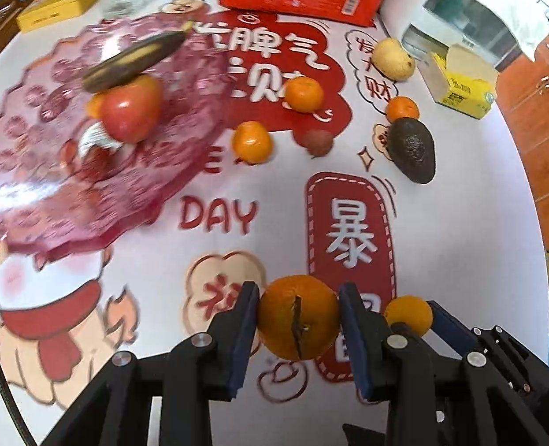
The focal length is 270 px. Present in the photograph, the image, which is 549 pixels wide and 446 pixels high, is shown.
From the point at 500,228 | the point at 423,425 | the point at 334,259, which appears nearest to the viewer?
the point at 423,425

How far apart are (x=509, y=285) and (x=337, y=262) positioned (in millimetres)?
308

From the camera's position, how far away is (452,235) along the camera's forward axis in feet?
0.95

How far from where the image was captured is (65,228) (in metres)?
0.16

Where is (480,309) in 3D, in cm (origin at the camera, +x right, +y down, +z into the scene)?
(26.8, 11.5, 26.7)

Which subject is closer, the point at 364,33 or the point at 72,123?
the point at 72,123

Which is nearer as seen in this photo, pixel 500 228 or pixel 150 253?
pixel 150 253

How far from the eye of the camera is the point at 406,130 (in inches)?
10.46

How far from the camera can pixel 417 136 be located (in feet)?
0.86

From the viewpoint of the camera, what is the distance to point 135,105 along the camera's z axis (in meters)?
0.19

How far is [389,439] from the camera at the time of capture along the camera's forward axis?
45 mm

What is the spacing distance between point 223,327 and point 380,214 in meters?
0.23

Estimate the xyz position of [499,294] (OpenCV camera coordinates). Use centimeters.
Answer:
(32.3, 10.6, 28.2)

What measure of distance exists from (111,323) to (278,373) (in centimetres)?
15.0

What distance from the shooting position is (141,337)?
193 millimetres

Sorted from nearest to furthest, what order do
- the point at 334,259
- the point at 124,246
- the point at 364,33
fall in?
the point at 124,246 < the point at 334,259 < the point at 364,33

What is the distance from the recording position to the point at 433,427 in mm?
41

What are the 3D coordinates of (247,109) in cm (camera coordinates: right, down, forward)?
(-3.2, -12.6, 28.2)

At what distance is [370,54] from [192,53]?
0.31 metres

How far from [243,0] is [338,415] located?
560 millimetres

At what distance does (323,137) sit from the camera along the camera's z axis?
257 millimetres

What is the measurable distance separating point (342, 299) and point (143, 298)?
172 mm

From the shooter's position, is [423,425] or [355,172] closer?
[423,425]
